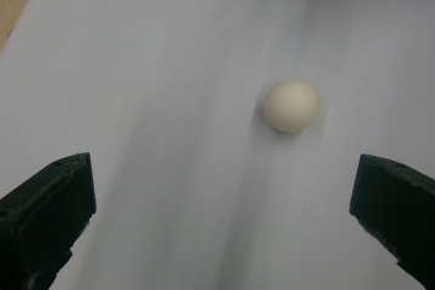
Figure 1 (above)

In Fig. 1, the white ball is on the right.
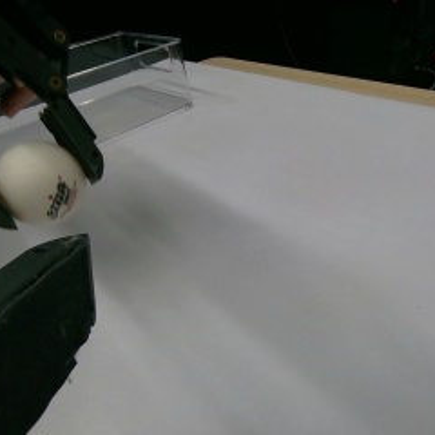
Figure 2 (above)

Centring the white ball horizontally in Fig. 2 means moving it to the right.
